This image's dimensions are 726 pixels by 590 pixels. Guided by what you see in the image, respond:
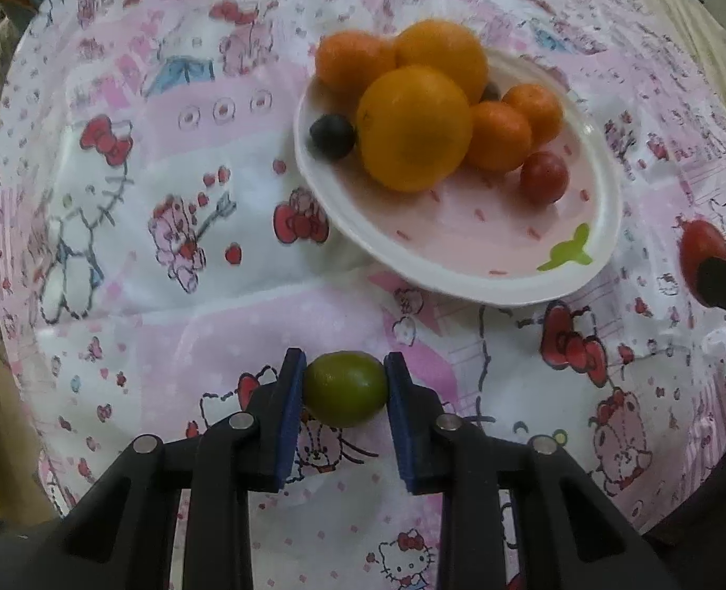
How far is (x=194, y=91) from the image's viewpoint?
0.157 metres

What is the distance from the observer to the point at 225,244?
14.6cm

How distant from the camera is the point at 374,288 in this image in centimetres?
15.2

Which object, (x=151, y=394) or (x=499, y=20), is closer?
(x=151, y=394)

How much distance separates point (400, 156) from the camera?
130 millimetres

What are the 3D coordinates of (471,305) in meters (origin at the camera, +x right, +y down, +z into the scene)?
(0.053, 0.005, 0.152)

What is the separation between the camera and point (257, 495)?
4.64 inches

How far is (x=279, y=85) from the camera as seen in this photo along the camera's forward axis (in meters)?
0.164

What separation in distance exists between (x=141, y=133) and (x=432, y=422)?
213 millimetres

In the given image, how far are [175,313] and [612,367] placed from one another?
9.39 inches

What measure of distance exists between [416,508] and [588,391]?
109 millimetres

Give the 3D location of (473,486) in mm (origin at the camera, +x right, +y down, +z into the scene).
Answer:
(24, 41, 58)

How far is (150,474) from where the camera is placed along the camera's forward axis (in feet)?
0.173

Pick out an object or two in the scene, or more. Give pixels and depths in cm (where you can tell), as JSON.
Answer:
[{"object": "small red tomato", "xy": [544, 178], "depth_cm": 14.9}, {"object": "held tomato", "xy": [702, 249]}, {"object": "pink-and-white plate", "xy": [473, 241], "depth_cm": 15.9}, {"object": "small green fruit", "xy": [344, 389], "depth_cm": 10.6}, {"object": "dark grape", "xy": [332, 137], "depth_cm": 14.0}]

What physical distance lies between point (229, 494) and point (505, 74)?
0.876ft

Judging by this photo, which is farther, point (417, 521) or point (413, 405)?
point (417, 521)

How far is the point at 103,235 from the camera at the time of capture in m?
0.128

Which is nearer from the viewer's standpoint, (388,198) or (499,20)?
(388,198)
